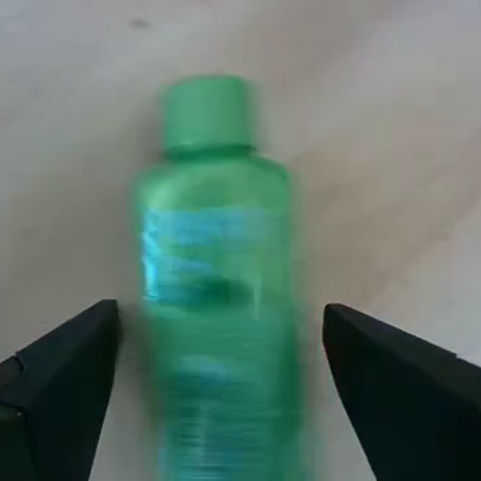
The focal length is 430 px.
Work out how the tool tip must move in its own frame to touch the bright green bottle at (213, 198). The move is 0.003 m to the left, 0.029 m up and 0.008 m forward.
